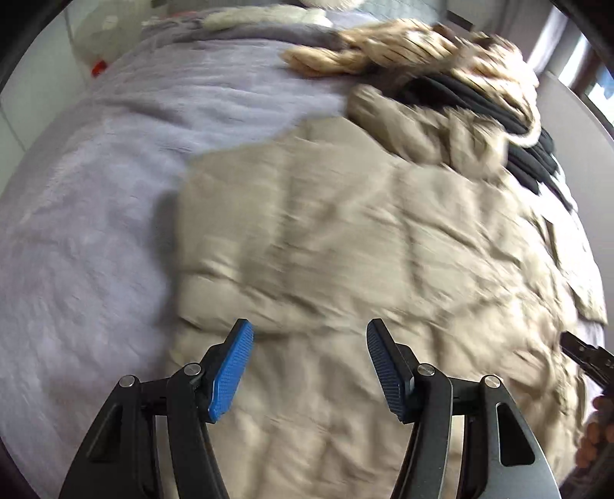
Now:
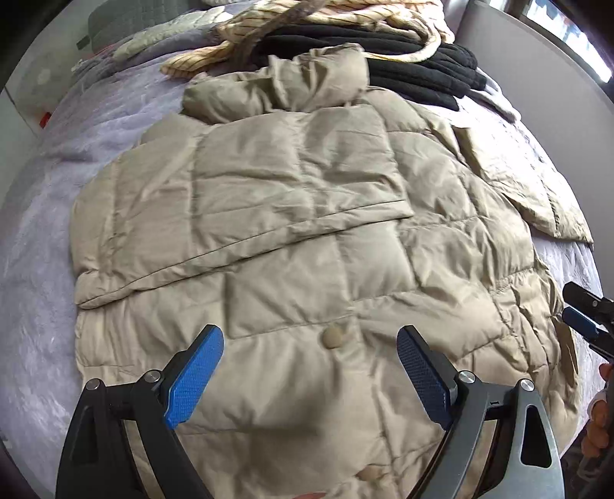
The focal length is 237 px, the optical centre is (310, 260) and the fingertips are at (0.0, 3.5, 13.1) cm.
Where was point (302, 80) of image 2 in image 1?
[469, 146]
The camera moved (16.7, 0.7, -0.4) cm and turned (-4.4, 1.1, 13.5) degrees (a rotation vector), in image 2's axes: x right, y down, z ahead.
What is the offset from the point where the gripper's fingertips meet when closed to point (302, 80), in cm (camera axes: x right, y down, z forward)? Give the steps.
Match in image 1: (469, 146)
Lens distortion: too large to triangulate
Estimated depth ≈ 21.8 cm
Right of the camera ≈ -1.0 cm
Down from the camera ≈ -21.0 cm
From the fingertips = (right, down, depth) − fingertips = (-1.0, -21.0, 21.8) − (0.0, 3.5, 13.1) = (-1.0, -24.5, 8.7) cm
If I closed now, would that point be between the fingertips? no
